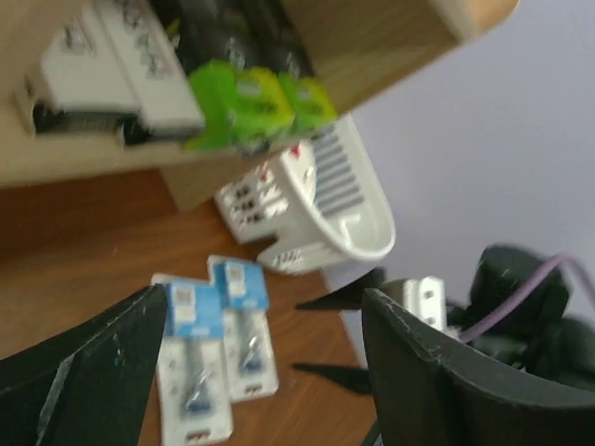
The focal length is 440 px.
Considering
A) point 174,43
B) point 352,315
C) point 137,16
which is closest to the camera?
point 137,16

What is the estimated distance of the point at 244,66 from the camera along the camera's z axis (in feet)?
1.177

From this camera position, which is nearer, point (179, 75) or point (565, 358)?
point (179, 75)

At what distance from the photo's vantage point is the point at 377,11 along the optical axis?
44.6cm

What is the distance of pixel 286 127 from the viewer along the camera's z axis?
0.391m

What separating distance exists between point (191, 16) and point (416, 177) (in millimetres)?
604

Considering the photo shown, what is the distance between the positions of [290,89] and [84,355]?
1.205 feet

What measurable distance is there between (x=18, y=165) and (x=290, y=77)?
0.272 meters

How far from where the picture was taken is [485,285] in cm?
36.8

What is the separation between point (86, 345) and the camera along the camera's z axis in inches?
3.51

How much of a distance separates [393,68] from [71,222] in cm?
38.4

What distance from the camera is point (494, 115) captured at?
29.94 inches

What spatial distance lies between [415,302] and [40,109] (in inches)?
10.49

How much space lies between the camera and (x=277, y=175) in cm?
59.2

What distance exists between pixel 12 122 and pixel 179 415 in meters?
0.375

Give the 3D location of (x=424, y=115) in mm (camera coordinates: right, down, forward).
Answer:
(235, -199, 817)

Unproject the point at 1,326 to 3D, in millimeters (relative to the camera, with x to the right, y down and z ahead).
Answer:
(-263, 92, 378)

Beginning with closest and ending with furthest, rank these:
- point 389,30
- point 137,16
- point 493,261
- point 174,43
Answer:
point 137,16, point 174,43, point 493,261, point 389,30

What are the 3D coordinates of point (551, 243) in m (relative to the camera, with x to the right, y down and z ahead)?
(0.429, 0.035, 0.743)

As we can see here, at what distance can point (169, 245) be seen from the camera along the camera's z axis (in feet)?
1.888

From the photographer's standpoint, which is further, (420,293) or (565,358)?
(565,358)

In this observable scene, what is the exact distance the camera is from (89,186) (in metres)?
0.507

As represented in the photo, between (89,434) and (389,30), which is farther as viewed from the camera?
(389,30)
